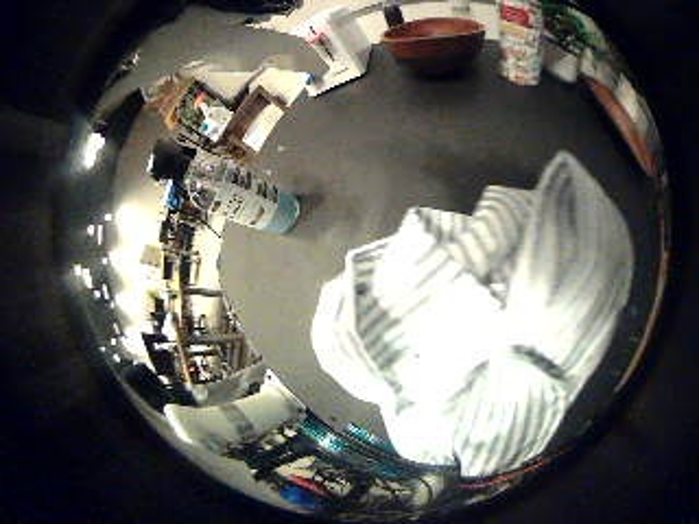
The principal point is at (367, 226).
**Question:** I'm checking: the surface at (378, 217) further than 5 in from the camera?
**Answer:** Yes

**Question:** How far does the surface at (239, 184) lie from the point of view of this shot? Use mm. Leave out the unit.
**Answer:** 158

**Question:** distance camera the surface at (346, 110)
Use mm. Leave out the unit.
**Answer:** 285

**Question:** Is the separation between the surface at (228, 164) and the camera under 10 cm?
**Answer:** No

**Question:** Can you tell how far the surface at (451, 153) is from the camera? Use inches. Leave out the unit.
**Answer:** 7.0

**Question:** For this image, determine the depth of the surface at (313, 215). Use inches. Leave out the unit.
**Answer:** 9.2

